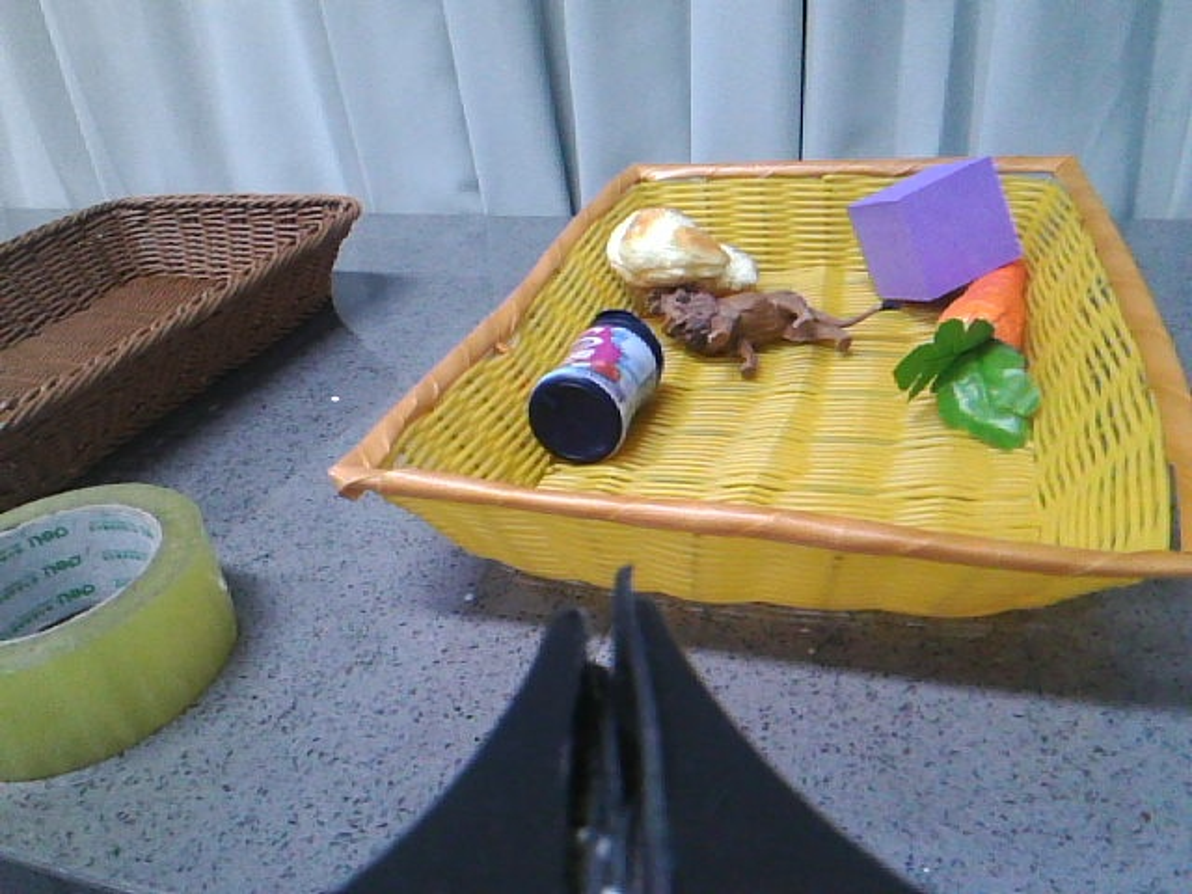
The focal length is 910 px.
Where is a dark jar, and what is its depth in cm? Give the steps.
Position in the image: (585, 401)
Endpoints: (567, 360), (632, 418)
Size in the image = √((632 - 567)² + (418 - 360)²) = 87 px
Actual size ≈ 4.1 cm
Distance from the camera = focal length · actual size / size in the image = 910 · 4.1 / 87 = 42.9 cm
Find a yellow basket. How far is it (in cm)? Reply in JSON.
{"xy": [801, 485], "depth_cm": 40.8}
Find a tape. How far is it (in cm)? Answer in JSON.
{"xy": [118, 619], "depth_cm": 31.2}
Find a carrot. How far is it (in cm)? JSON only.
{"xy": [995, 297], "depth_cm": 46.6}
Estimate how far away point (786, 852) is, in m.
0.065
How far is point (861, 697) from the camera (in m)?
0.312
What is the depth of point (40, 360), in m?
0.598
